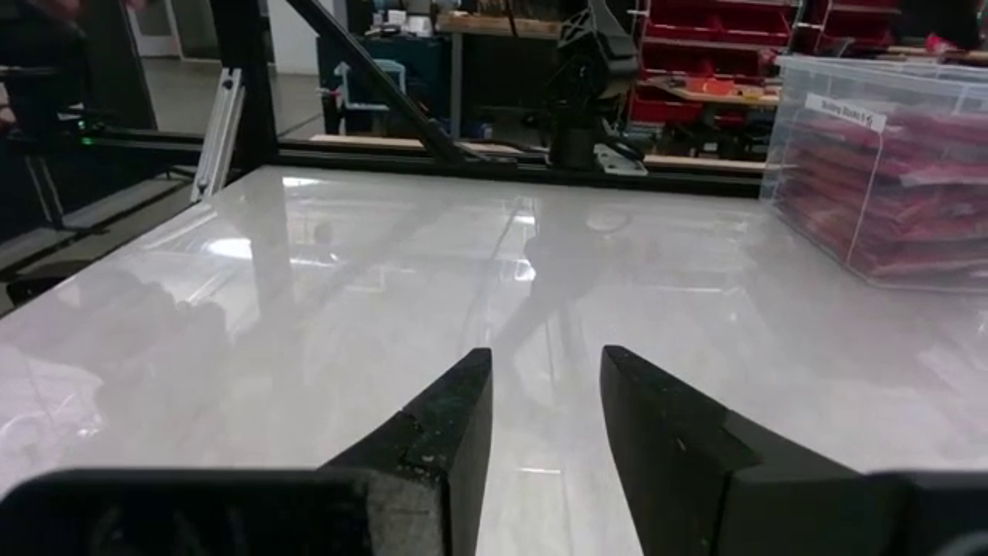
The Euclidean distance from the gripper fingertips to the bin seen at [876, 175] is 38.8 centimetres.
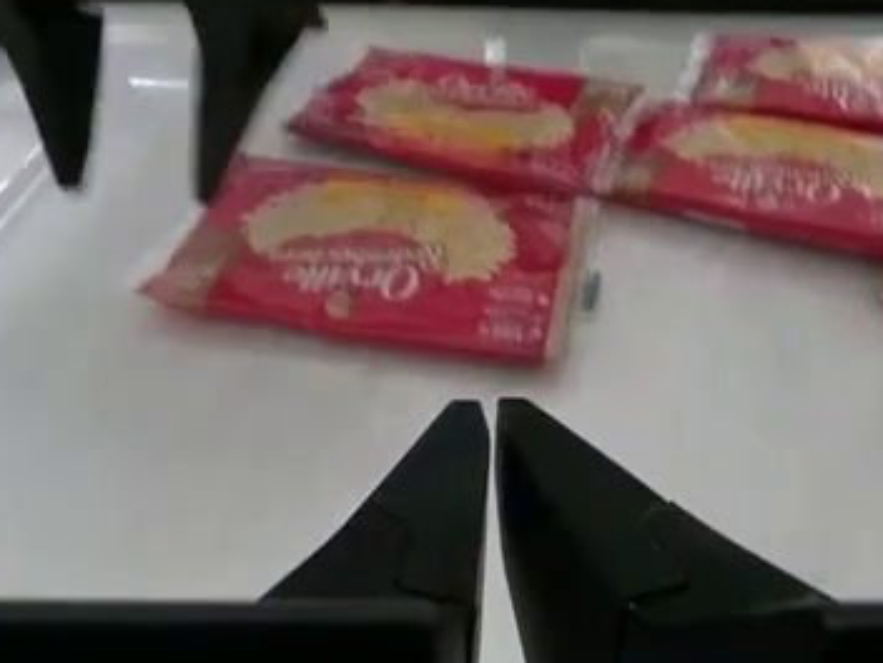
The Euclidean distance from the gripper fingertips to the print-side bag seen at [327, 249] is 22.8 centimetres.
